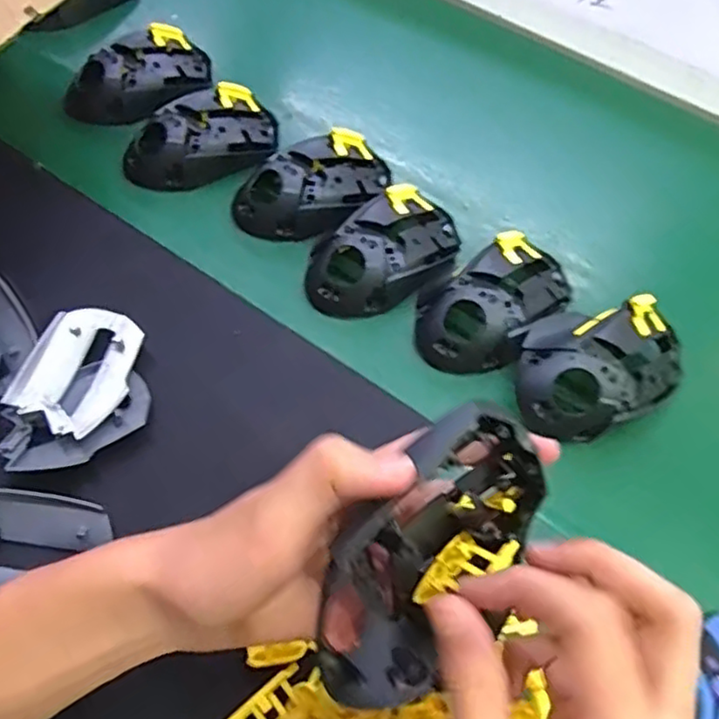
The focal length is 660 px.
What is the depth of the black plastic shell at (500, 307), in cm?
42.2
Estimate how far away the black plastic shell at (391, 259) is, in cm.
44.2
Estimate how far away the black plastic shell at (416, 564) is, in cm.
24.7
